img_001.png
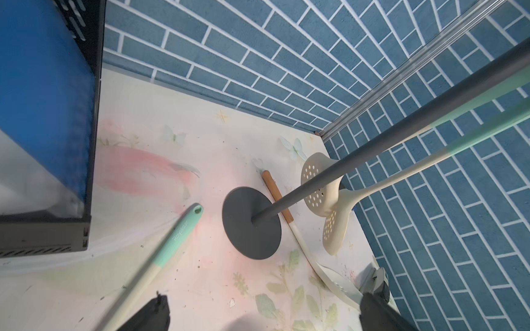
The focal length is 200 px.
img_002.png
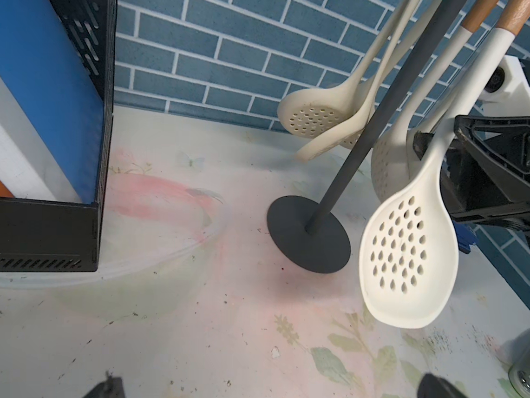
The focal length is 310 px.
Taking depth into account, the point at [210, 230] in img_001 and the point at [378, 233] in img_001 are 61.5 centimeters apart.
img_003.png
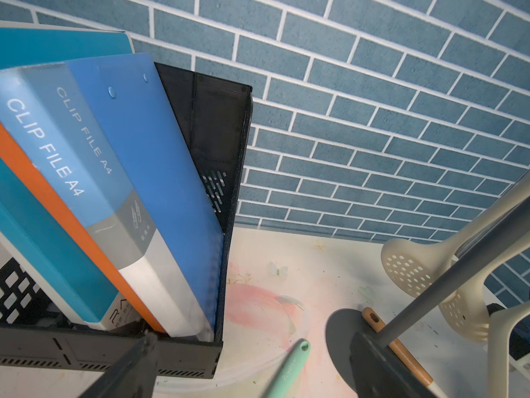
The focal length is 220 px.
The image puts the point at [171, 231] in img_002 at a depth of 38.3 centimeters.
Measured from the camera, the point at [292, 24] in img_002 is 53.1 centimeters away.
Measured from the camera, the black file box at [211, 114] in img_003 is 34.9 centimeters away.
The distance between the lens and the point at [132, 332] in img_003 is 24.7 centimeters.
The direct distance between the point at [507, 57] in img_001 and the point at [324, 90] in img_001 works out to 47.1 centimeters.
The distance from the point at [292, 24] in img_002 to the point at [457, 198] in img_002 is 39.8 centimeters.
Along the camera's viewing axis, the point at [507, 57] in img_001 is 18.6 centimeters out.
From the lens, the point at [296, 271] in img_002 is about 41.6 centimeters away.
